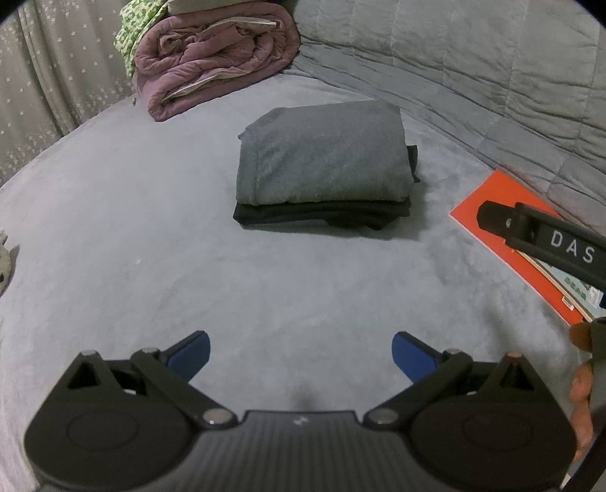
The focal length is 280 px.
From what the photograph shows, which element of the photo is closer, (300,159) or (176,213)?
(300,159)

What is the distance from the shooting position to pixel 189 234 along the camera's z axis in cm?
35.3

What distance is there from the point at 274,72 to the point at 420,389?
92.2 cm

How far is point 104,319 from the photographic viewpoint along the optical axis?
0.285m

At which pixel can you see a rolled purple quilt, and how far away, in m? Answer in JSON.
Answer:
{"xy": [212, 61], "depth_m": 0.620}

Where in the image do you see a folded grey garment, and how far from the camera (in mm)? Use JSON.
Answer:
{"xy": [322, 155], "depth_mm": 290}

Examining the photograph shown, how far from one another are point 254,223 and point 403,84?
0.442 meters

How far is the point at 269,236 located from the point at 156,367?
26.4 centimetres

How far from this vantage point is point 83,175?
1.778 ft

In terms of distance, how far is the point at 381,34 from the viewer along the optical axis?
44.9cm

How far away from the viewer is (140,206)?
1.345ft

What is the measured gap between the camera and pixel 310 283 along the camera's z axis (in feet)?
0.949

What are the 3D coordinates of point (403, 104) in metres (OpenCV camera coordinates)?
(0.205, -0.323, 0.471)

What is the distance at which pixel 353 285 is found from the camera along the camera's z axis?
28.2cm

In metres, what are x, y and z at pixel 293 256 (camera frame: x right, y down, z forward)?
(-0.008, -0.012, 0.313)

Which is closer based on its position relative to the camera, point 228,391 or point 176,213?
point 228,391

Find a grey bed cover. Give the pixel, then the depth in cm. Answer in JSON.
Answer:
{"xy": [152, 246], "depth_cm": 34.9}

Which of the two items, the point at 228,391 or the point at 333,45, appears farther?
the point at 333,45

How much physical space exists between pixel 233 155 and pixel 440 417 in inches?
19.22

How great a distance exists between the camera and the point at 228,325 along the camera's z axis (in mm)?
269

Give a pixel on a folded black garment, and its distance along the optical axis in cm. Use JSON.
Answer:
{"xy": [322, 216], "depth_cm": 31.0}

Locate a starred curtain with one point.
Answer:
[49,76]
